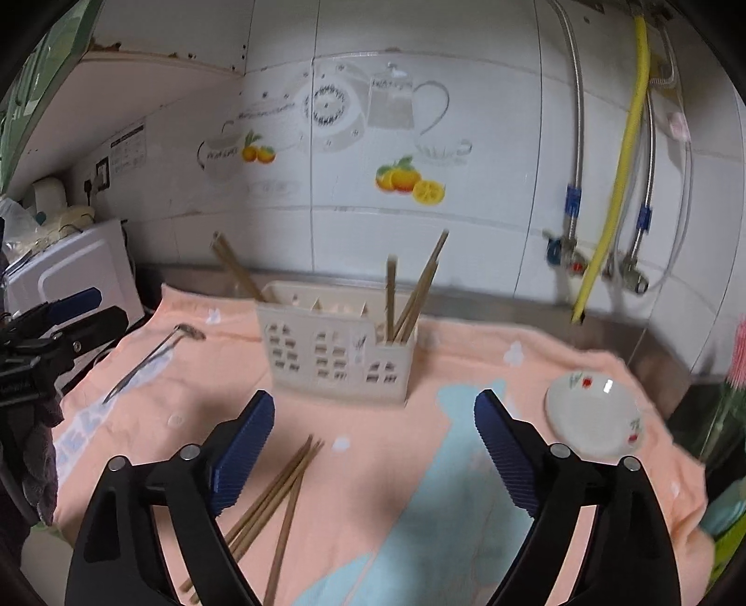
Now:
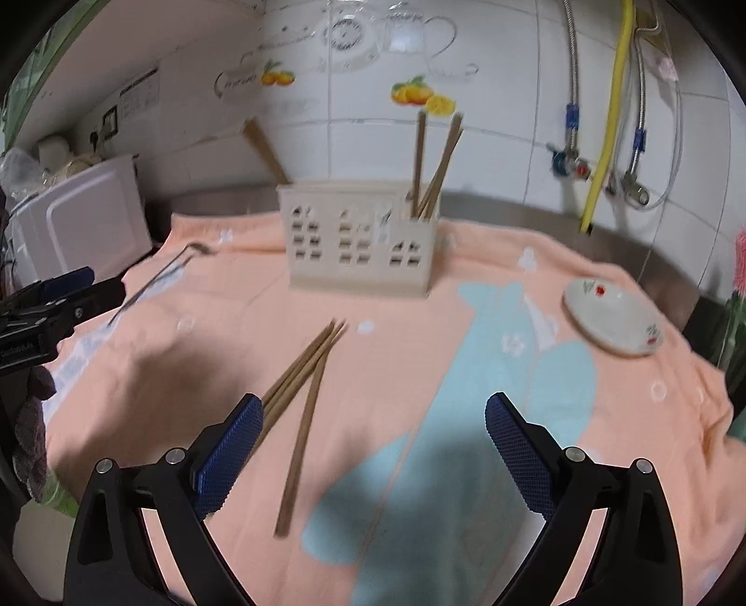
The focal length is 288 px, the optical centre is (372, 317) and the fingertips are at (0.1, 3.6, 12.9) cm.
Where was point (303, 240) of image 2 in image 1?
[281, 353]
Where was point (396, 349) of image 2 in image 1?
[368, 469]
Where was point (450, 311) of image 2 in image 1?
[426, 422]
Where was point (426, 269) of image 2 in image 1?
[404, 381]
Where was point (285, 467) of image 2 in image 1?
[264, 579]
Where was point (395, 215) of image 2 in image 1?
[370, 340]
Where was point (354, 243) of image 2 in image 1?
[331, 362]
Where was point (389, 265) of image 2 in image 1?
[366, 382]
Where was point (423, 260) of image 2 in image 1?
[400, 376]
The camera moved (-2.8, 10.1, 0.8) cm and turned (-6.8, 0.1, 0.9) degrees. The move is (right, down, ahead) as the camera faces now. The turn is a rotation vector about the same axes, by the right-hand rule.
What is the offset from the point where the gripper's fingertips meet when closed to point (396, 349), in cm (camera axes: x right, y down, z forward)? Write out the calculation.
In image 1: (368, 469)
Lens distortion: too large to triangulate
Depth by eye ≈ 29.9 cm
Right of the camera = (x - centre x) * depth / focal length = (396 - 372) * 29.9 / 288 = 2.5 cm
Down from the camera = (y - centre y) * depth / focal length = (349 - 317) * 29.9 / 288 = 3.3 cm
From the fingertips = (right, down, depth) - fingertips = (2.5, 3.3, 29.9) - (0.1, 3.6, 12.9) = (2.4, -0.3, 17.0) cm
Between the fingers? no
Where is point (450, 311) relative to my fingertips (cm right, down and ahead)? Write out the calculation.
In image 1: (426, 422)
Lens distortion: too large to triangulate
Depth by eye ≈ 35.7 cm
Right of the camera ≈ 10.0 cm
Down from the camera ≈ -0.8 cm
From the fingertips = (right, down, depth) - fingertips = (10.0, -0.8, 35.7) - (0.1, 3.6, 12.9) = (9.9, -4.4, 22.8) cm
Between the fingers? no
